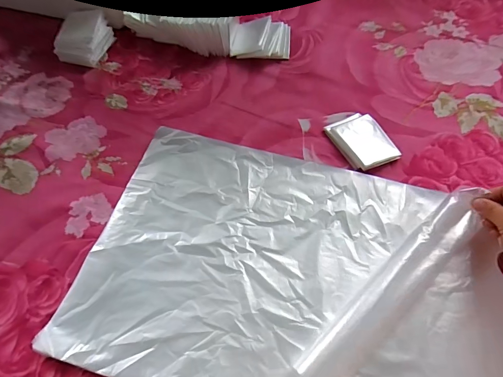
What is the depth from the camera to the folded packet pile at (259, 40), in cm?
57.5
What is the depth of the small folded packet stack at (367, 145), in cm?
46.6
